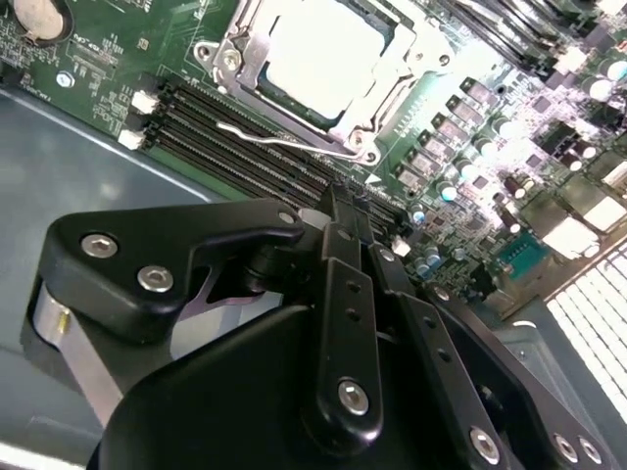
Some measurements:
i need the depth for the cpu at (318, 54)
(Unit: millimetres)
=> 168
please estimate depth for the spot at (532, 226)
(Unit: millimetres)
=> 203
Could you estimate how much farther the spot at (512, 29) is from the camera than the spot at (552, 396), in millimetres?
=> 75
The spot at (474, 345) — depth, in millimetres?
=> 102
